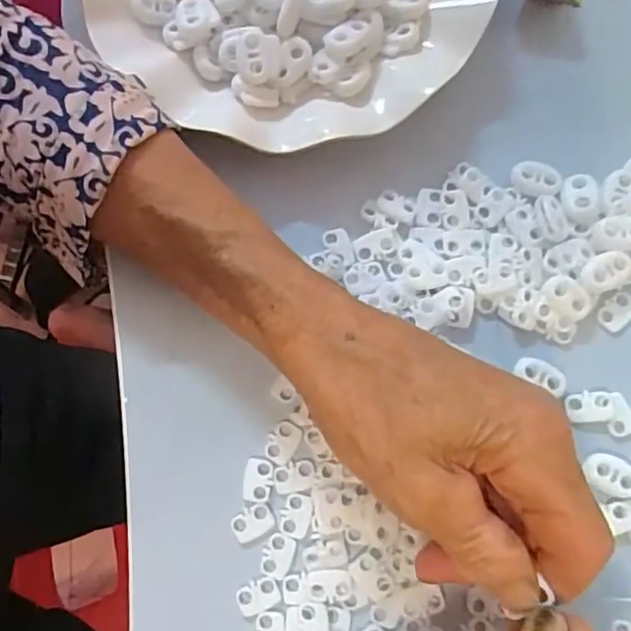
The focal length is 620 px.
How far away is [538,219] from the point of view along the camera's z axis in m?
0.30

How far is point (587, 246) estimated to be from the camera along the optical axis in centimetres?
30.0

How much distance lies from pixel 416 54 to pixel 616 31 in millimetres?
102

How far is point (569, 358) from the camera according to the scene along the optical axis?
0.959ft

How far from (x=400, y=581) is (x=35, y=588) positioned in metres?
0.35

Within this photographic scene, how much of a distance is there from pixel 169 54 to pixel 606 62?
0.21m

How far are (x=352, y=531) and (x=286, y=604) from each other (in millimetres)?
41

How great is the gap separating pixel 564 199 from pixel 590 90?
0.06 metres

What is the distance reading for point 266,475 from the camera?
26.4 cm

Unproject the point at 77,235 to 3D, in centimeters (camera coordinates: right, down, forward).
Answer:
(-10.1, -3.3, 24.7)

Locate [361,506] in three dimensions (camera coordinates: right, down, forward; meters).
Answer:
(0.017, 0.080, 0.260)

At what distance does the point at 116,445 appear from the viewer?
1.498 feet

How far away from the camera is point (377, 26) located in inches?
11.53

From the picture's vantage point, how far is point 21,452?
0.43 m

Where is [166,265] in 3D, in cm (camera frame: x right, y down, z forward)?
(-6.2, -2.0, 24.8)

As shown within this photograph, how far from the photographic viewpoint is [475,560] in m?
0.20

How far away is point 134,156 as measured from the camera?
233 millimetres

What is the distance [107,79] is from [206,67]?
2.18 inches
